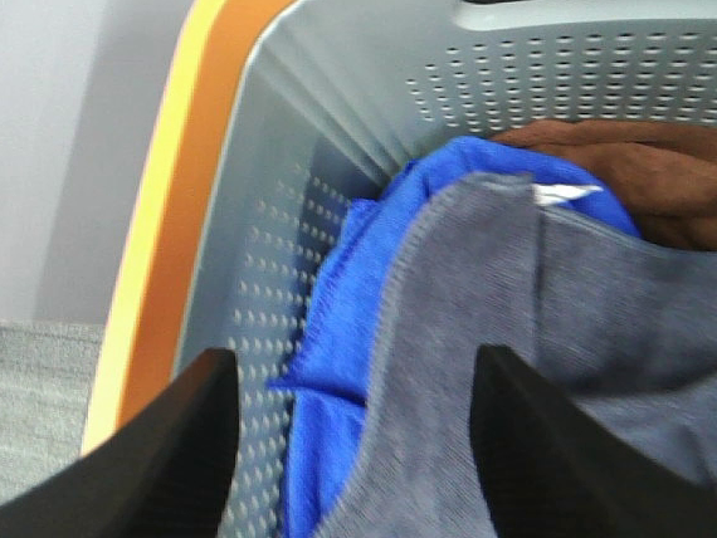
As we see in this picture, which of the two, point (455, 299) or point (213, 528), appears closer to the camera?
point (213, 528)

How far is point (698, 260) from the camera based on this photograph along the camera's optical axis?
22.9 cm

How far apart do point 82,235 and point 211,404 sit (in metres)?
0.29

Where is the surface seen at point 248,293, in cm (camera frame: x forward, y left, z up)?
(21.6, 3.8, -0.8)

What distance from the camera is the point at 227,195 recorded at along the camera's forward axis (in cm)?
19.3

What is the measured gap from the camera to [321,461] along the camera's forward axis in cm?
25.7

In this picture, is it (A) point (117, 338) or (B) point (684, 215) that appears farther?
(B) point (684, 215)

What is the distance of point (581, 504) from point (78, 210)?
0.35 meters

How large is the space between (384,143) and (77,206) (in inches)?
7.43

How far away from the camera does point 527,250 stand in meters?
0.21

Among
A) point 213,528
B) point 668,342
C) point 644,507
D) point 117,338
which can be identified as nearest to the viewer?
point 644,507

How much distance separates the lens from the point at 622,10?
0.647 ft

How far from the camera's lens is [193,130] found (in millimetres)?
172

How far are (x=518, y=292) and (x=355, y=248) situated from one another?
6.8cm

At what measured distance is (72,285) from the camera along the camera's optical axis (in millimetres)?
353

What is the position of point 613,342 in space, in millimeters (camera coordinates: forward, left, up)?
(230, -92, -26)

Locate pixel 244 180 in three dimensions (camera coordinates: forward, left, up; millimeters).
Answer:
(201, 37, 29)

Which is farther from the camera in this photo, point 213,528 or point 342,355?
point 342,355

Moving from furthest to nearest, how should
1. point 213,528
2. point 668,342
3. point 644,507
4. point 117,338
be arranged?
point 668,342, point 117,338, point 213,528, point 644,507

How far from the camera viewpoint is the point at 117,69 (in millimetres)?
363

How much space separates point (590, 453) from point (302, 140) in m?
0.17

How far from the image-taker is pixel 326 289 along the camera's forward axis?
25.5cm

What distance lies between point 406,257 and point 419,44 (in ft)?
0.26
